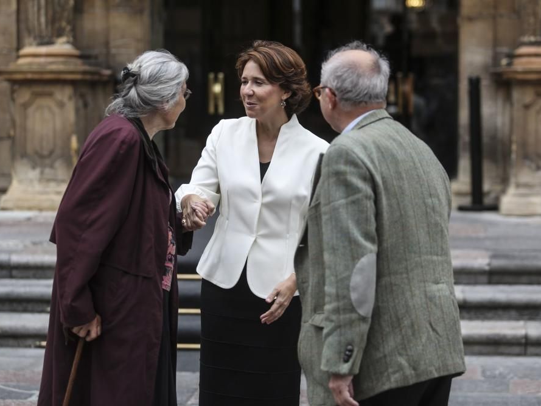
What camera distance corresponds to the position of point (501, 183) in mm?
19734

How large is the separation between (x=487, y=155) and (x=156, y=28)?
12.2ft

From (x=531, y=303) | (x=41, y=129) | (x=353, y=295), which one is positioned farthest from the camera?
(x=41, y=129)

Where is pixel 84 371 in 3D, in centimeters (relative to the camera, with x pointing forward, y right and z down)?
(725, -65, 59)

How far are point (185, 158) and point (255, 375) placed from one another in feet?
52.2

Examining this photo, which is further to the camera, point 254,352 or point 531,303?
point 531,303

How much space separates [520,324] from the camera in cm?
1288

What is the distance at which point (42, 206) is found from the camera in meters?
19.5

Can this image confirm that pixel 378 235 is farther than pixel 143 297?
No

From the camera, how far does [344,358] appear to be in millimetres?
5742

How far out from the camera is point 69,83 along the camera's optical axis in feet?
63.6

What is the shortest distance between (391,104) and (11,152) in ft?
15.8

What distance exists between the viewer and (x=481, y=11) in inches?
774

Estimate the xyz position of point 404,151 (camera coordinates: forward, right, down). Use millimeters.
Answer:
(6008, 389, -148)

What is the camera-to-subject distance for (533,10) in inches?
741

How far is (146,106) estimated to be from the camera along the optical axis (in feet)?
24.0

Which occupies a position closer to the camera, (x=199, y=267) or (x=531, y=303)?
(x=199, y=267)

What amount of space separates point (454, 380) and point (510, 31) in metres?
8.64

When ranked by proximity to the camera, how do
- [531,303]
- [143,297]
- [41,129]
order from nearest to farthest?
1. [143,297]
2. [531,303]
3. [41,129]

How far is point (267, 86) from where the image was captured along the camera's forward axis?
7793 millimetres

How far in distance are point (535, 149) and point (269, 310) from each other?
11521mm

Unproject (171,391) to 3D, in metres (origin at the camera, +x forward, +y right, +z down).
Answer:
(7.68, -0.36, 0.70)

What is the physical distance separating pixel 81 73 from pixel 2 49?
165cm
